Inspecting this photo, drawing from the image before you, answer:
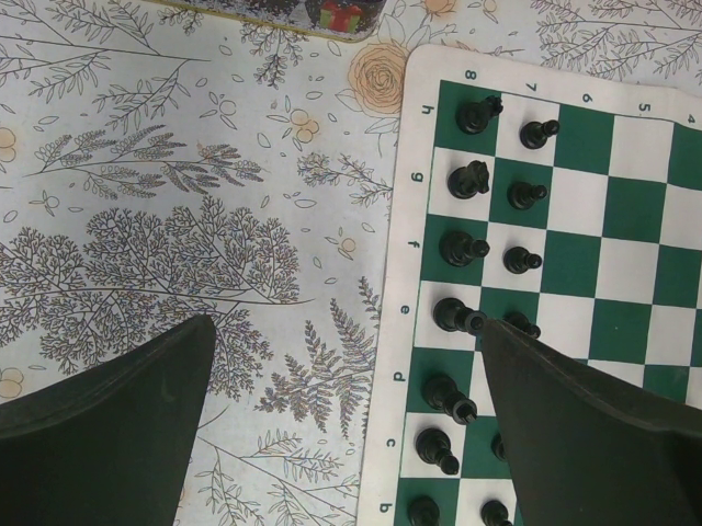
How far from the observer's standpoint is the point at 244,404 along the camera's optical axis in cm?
24.6

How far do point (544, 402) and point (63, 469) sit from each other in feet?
0.298

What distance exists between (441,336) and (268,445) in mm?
110

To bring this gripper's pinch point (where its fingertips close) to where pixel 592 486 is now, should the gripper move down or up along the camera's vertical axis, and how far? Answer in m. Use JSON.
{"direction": "down", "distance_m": 0.018}

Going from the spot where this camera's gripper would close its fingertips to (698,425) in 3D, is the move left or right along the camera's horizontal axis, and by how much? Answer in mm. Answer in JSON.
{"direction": "right", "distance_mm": 51}

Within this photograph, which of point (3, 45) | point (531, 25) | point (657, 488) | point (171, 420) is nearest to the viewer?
point (657, 488)

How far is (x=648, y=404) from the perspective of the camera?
80 millimetres

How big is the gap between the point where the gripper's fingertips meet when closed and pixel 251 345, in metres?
0.112

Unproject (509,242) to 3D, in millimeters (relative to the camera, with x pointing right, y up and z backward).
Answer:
(91, 12, -268)

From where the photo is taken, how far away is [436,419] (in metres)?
0.263

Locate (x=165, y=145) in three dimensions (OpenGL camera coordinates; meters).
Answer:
(-0.093, 0.059, -0.237)

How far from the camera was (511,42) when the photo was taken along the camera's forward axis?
267mm

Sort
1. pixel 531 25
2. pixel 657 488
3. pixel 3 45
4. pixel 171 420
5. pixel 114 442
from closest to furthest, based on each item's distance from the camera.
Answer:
1. pixel 657 488
2. pixel 114 442
3. pixel 171 420
4. pixel 3 45
5. pixel 531 25

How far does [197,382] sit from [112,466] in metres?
0.047

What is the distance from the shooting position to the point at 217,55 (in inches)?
9.47

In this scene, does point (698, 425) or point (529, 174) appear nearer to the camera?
point (698, 425)

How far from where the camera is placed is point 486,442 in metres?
0.268

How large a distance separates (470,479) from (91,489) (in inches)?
9.26

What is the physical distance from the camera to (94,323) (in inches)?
9.17

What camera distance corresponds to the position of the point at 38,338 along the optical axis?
0.229 m

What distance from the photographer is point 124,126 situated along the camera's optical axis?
0.234 meters

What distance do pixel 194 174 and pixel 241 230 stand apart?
0.036 m

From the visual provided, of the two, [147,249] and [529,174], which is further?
[529,174]

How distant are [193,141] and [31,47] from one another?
85 mm

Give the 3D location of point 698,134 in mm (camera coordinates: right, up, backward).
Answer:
(216, 80, -288)

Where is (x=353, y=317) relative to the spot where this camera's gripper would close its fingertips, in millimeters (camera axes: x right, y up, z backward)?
(2, -9, -106)

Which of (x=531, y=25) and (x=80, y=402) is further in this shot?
(x=531, y=25)
